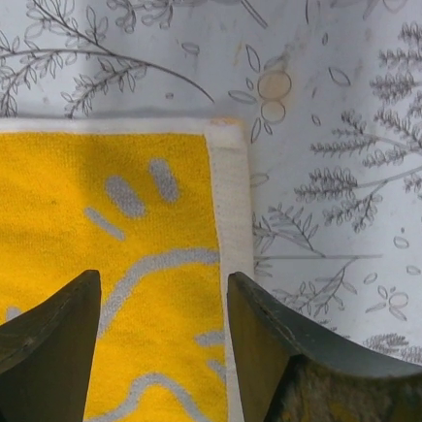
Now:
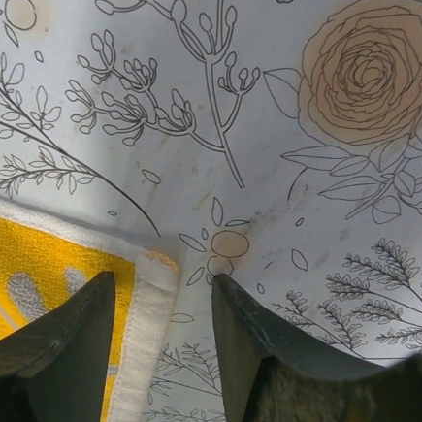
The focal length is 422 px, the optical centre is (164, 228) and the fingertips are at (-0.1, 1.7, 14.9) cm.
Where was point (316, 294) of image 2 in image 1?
[368, 105]
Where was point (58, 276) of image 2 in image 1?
[144, 173]
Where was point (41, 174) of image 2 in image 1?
[105, 83]
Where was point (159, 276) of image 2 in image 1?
[227, 137]
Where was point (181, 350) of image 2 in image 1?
[268, 216]
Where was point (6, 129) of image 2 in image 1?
[71, 54]
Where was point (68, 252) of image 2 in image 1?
[147, 144]
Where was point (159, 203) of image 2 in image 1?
[204, 70]
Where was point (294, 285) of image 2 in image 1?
[344, 104]
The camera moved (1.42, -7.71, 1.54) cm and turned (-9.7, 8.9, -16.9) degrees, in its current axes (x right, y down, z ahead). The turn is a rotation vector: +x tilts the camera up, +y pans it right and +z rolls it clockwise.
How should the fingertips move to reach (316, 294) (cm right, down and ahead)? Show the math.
Match in image 1: (368, 105)
Lens distortion: small
With the camera's turn undone = (368, 105) rotated by (9.7, -8.9, 16.9) degrees = (337, 91)
Parallax in y = 91 - 294 = -203 px
Pixels from centre = 91 - 228 = -137 px
Depth = (focal length * move down - pixels from centre * move ahead) / parallax = (422 * (-7.71) - (-137) * 1.54) / (-203) = (-3253.62 - (-210.98)) / (-203) = -3042.64 / (-203) = 15.0 cm
Right of the camera = (x - centre x) * depth / focal length = (316 - 164) * 15.0 / 422 = 5.4 cm
Down from the camera = (y - centre y) * depth / focal length = (294 - 228) * 15.0 / 422 = 2.3 cm
From the fingertips = (right, down, depth) - fingertips = (5.4, 2.3, 15.0) - (-0.1, 1.7, 14.9) = (5.5, 0.6, 0.1) cm
Would closing now pinch that exact spot? no
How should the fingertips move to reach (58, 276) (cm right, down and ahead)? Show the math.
Match in image 1: (144, 173)
Lens distortion: small
With the camera's turn undone = (144, 173) rotated by (9.7, -8.9, 16.9) degrees = (105, 84)
Parallax in y = 84 - 276 = -192 px
Pixels from centre = 84 - 228 = -144 px
Depth = (focal length * move down - pixels from centre * move ahead) / parallax = (422 * (-7.71) - (-144) * 1.54) / (-192) = (-3253.62 - (-221.76)) / (-192) = -3031.86 / (-192) = 15.8 cm
Right of the camera = (x - centre x) * depth / focal length = (58 - 164) * 15.8 / 422 = -4.0 cm
Down from the camera = (y - centre y) * depth / focal length = (276 - 228) * 15.8 / 422 = 1.8 cm
From the fingertips = (right, down, depth) - fingertips = (-4.0, 1.8, 15.8) - (-0.1, 1.7, 14.9) = (-3.9, 0.1, 0.9) cm
Would closing now pinch that exact spot? maybe
